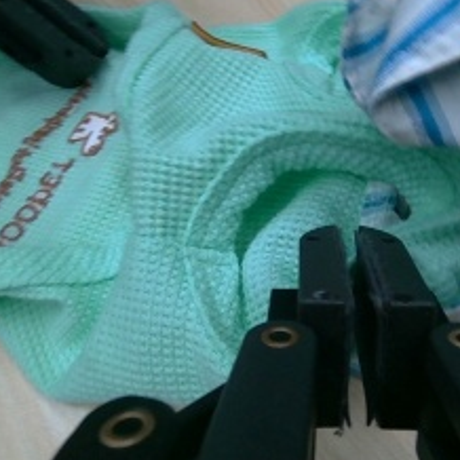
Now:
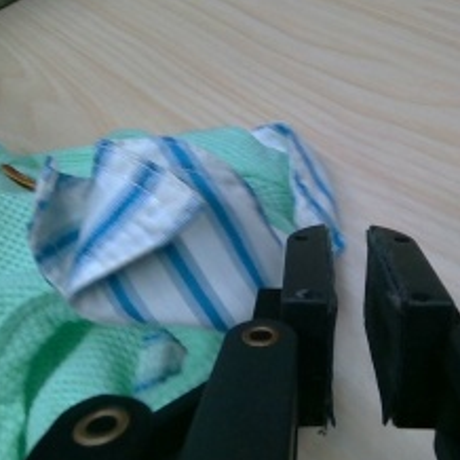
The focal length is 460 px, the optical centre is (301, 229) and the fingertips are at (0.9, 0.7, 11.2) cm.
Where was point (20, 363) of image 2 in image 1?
[240, 210]
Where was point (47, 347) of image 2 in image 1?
[264, 197]
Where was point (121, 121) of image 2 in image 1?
[288, 2]
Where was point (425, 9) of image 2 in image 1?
out of view
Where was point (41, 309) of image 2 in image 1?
[269, 152]
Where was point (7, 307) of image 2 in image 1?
[238, 145]
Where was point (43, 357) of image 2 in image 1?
[259, 208]
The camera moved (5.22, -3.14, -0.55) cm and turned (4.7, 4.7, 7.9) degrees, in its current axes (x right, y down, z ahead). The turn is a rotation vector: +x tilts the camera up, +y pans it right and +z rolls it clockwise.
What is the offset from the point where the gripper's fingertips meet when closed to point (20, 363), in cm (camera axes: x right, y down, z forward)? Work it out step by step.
In image 1: (240, 210)
Lens distortion: small
Without the rotation = (240, 210) rotated by (-4.7, -4.7, -7.9) degrees = (202, 259)
Shift in x = 202 - 20 = 182 px
Pixels from centre = 202 - 301 = -99 px
Depth = (focal length * move right - pixels from centre * move ahead) / shift = (460 * 5.22 - (-99) * (-0.55)) / 182 = (2401.2 - 54.45) / 182 = 2346.75 / 182 = 12.9 cm
Right of the camera = (x - centre x) * depth / focal length = (20 - 301) * 12.9 / 460 = -7.9 cm
Down from the camera = (y - centre y) * depth / focal length = (363 - 229) * 12.9 / 460 = 3.8 cm
From the fingertips = (right, down, depth) - fingertips = (-7.9, 3.8, 12.9) - (0.9, 0.7, 11.2) = (-8.8, 3.1, 1.7) cm
Between the fingers? no
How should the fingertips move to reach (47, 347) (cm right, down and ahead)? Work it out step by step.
In image 1: (264, 197)
Lens distortion: small
Without the rotation = (264, 197) rotated by (-4.7, -4.7, -7.9) degrees = (224, 243)
Shift in x = 224 - 47 = 177 px
Pixels from centre = 224 - 301 = -77 px
Depth = (focal length * move right - pixels from centre * move ahead) / shift = (460 * 5.22 - (-77) * (-0.55)) / 177 = (2401.2 - 42.35) / 177 = 2358.85 / 177 = 13.3 cm
Right of the camera = (x - centre x) * depth / focal length = (47 - 301) * 13.3 / 460 = -7.3 cm
Down from the camera = (y - centre y) * depth / focal length = (347 - 229) * 13.3 / 460 = 3.4 cm
From the fingertips = (right, down, depth) - fingertips = (-7.3, 3.4, 13.3) - (0.9, 0.7, 11.2) = (-8.2, 2.7, 2.1) cm
Between the fingers? no
